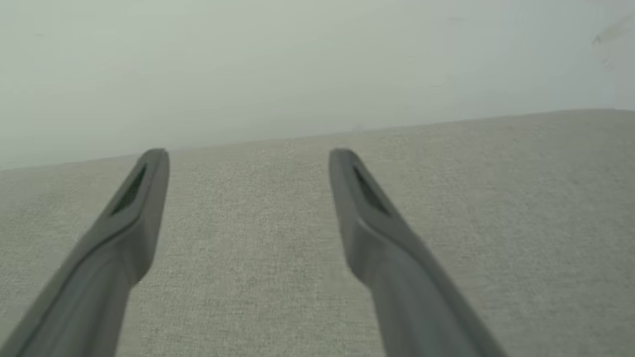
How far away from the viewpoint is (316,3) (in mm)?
570

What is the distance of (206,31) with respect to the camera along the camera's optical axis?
58.9cm

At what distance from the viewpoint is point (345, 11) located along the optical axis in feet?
1.89

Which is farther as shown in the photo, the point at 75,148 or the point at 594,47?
the point at 75,148

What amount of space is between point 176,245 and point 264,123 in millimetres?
372

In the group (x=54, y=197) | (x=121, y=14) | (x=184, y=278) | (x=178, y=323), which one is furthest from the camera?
(x=121, y=14)

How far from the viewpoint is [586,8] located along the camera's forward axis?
58.0cm

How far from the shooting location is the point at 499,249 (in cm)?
31.9

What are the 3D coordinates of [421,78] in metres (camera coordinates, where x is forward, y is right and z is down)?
(0.638, 0.156, -0.153)

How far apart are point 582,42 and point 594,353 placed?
1.651ft

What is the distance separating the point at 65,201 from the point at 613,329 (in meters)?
0.49

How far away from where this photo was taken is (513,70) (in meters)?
0.63

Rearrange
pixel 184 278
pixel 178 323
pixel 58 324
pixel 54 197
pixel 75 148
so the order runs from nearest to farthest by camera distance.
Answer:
pixel 58 324 < pixel 178 323 < pixel 184 278 < pixel 54 197 < pixel 75 148

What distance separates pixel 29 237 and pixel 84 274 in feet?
1.32

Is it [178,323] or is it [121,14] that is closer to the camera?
[178,323]

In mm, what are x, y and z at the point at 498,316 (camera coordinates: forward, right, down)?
(275, 109, 84)

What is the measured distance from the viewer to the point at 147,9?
0.57m

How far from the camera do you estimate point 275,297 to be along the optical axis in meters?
0.29

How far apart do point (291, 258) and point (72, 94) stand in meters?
0.57

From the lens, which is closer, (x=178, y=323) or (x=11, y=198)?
(x=178, y=323)

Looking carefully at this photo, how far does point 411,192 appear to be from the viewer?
0.38 meters

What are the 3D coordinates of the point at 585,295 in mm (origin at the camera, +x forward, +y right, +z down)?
(285, 164, 72)

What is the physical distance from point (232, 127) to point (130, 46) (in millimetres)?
218
